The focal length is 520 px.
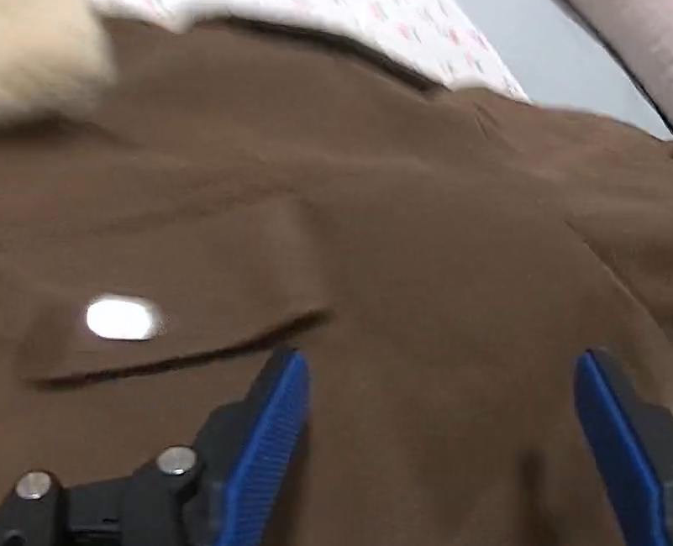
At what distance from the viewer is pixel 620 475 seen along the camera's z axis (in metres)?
0.08

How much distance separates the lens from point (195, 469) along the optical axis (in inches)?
3.06

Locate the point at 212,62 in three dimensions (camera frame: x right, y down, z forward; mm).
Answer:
(-55, -85, 198)

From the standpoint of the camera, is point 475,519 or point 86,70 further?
point 86,70

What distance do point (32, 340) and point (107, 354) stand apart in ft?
0.08

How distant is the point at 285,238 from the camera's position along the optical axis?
6.48 inches

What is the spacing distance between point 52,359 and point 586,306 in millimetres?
165

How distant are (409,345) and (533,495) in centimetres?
5.7

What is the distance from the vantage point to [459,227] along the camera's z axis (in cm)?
16.7

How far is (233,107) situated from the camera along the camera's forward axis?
0.639 feet

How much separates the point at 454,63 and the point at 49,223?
293 millimetres

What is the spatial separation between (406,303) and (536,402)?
5.0 centimetres

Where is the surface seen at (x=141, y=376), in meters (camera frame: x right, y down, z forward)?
(-0.056, 0.029, 0.137)

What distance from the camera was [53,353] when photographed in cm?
13.4

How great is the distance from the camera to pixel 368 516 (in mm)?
122

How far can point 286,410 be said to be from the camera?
106 millimetres

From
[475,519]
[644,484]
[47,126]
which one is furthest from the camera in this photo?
[47,126]

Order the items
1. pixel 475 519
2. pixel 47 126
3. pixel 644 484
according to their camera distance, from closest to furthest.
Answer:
pixel 644 484, pixel 475 519, pixel 47 126

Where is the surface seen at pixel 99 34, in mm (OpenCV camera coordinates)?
(-108, -98, 189)

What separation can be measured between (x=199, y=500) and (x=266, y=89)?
16.7 centimetres

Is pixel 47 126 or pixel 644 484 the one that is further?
pixel 47 126

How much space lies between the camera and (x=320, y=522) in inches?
4.69

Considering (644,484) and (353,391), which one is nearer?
(644,484)
